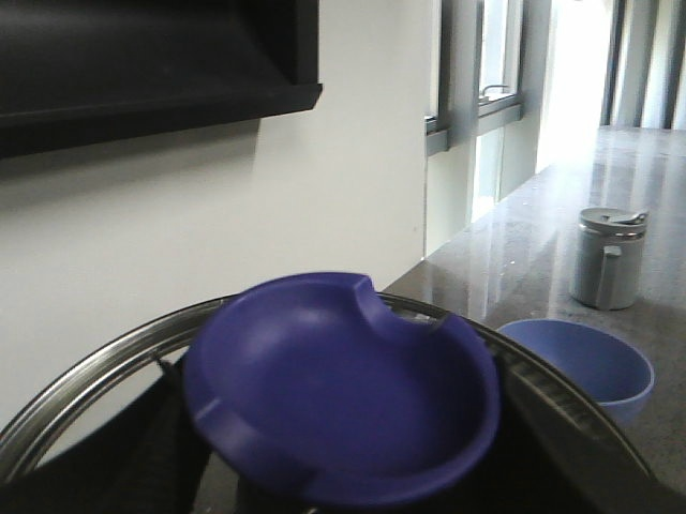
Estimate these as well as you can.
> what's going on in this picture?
a dark purple-blue object with a curved metallic rim behind it fills the foreground, with a light blue round container and a silver lidded jug on a shiny counter beyond.
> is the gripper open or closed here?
partly closed, around something
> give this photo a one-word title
countertop
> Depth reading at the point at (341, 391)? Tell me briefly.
The depth is 11.1 cm.
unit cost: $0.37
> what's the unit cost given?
the unit cost is $0.37.
